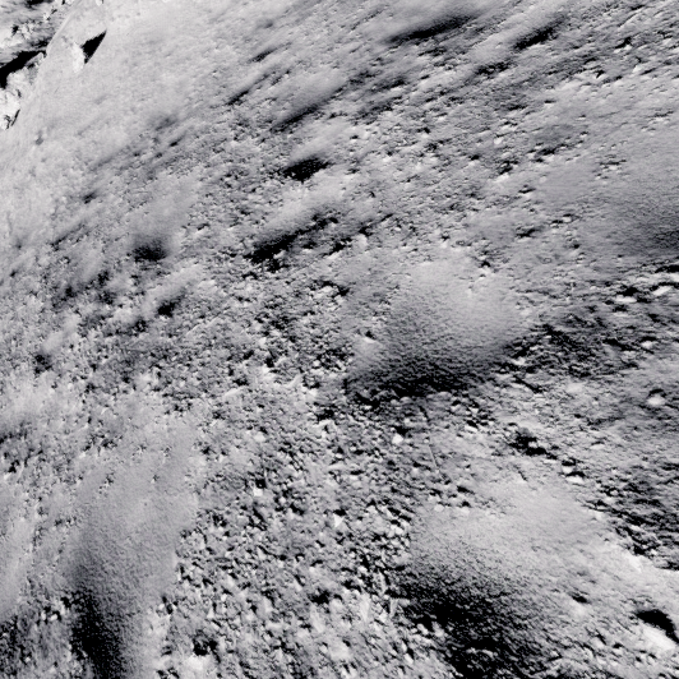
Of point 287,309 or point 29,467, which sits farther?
point 29,467

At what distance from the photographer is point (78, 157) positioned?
31.3 feet

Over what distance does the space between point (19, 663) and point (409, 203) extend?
4186 millimetres

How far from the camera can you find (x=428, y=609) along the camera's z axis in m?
1.64

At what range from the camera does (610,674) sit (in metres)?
1.24

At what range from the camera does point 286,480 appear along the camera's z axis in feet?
7.91

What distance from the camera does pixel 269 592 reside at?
6.87 ft

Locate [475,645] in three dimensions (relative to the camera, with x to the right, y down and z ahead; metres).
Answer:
(0.51, 1.15, 1.49)

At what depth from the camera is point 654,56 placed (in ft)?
8.09

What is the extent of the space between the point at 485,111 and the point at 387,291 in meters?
1.73

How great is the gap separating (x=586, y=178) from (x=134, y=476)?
3.70 m

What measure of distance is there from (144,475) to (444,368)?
7.97ft

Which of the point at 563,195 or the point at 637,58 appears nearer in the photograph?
the point at 563,195

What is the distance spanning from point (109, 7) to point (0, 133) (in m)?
10.9

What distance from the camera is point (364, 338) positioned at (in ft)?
8.58

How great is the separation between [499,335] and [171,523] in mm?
2391

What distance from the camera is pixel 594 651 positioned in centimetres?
129

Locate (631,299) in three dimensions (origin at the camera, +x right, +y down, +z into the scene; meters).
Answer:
(1.31, -0.18, 1.77)

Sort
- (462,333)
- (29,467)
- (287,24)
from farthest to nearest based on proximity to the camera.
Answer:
1. (287,24)
2. (29,467)
3. (462,333)

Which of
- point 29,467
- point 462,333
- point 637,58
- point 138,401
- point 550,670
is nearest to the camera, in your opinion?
point 550,670

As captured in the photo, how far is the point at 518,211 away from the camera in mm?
2423

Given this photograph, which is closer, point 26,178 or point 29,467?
point 29,467

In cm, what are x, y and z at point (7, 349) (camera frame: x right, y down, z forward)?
(-489, 15, 630)
